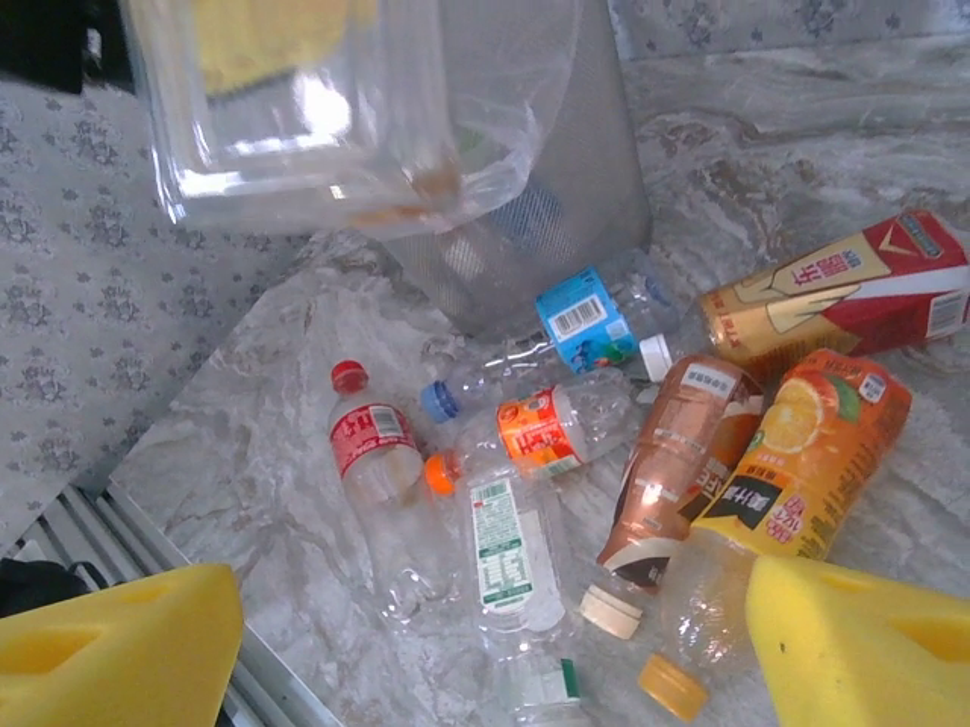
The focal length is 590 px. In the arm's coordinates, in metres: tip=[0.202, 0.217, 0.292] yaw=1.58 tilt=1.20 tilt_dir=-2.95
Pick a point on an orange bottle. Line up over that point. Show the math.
Orange bottle: at (796, 439)
Spot straight below the gripper: below the image
Offset right in the image ≈ 0.075 m
Offset up in the image ≈ 0.132 m
Image right, in the arm's axes = (cos(yaw), sin(yaw)) = (cos(1.58), sin(1.58)) = (-0.009, 1.000)
Image up, in the arm's axes = (-sin(yaw), cos(yaw)) = (-1.000, -0.009)
Move = offset right × image right + offset up × image up = 0.075 × (-0.009, 1.000) + 0.132 × (-1.000, -0.009) = (-0.133, 0.074) m
Goal = tip + move = (0.202, 0.217) + (-0.133, 0.074) = (0.069, 0.291) m
Distance to move = √((-0.133)² + 0.074²) = 0.152 m
Lined up to begin with (within 0.02 m)? 0.152 ≥ 0.02, so no
